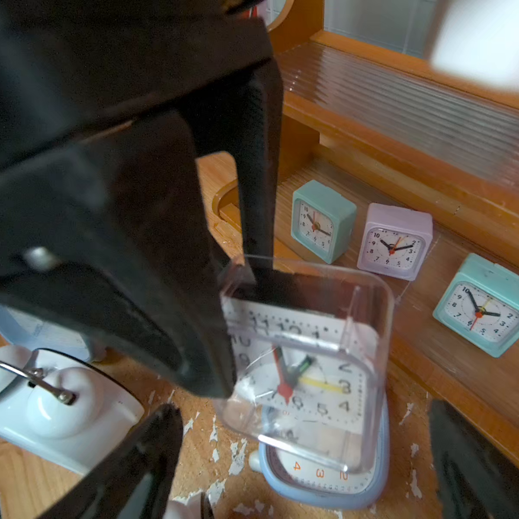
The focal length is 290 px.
<question>If a gradient fades the image to black at its top edge, which of the whitish-lilac cube clock located at [399, 228] or the light-blue clock located at [488, 307] would be dimmed more?
A. the light-blue clock B. the whitish-lilac cube clock</question>
<answer>B. the whitish-lilac cube clock</answer>
<question>Were the light-blue clock located at [488, 307] and the whitish-lilac cube clock located at [399, 228] swapped, would the camera then see the light-blue clock located at [488, 307] to the right or left of the whitish-lilac cube clock located at [399, 228]?
A. right B. left</question>
<answer>B. left</answer>
<question>If y grows downward from the top of the photo, does the whitish-lilac cube clock located at [399, 228] have a bigger y than the light-blue clock located at [488, 307]?
A. yes B. no</question>
<answer>B. no</answer>
<question>Sliding the whitish-lilac cube clock located at [399, 228] straight sideways out of the frame, which way is the shorter trip, right or left?
A. right B. left</question>
<answer>A. right</answer>
